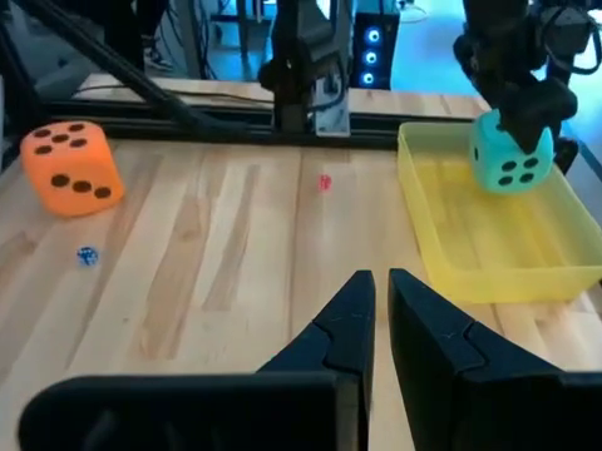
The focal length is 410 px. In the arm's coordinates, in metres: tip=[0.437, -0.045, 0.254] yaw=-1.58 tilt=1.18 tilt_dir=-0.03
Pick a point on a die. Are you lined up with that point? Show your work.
Die: at (511, 149)
Where the gripper would land if lowered straight down: below the picture
Gap right in the picture ≈ 0.182 m
Gap up in the picture ≈ 0.330 m
Picture right, in the arm's axes = (cos(yaw), sin(yaw)) = (cos(-1.58), sin(-1.58)) = (-0.009, -1.000)
Picture up, in the arm's axes = (-sin(yaw), cos(yaw)) = (1.000, -0.009)
Move = gap right × picture right + gap up × picture up = 0.182 × (-0.009, -1.000) + 0.330 × (1.000, -0.009) = (0.328, -0.185) m
Target = tip + move = (0.437, -0.045) + (0.328, -0.185) = (0.765, -0.230) m
Distance to move = √(0.328² + (-0.185)²) = 0.377 m
Lined up (within 0.02 m)? 0.377 ≥ 0.02, so no
